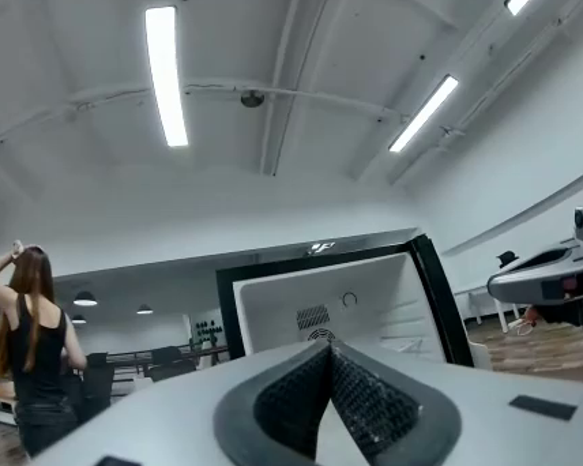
Seen from the camera, point [363, 146] lies at a depth of 3.1 metres.
Point [401, 164] is farther from the camera than point [140, 248] by 1.0 metres.
From the viewpoint, point [357, 132] is farther than point [320, 66] by approximately 1.1 metres.
The distance from the camera to point [369, 149] is 3.1 metres.
Along the camera's viewing axis, point [504, 215] is 2.1 metres out.
The distance separating point [140, 248] and point [369, 149] is roughly 3.6 metres.
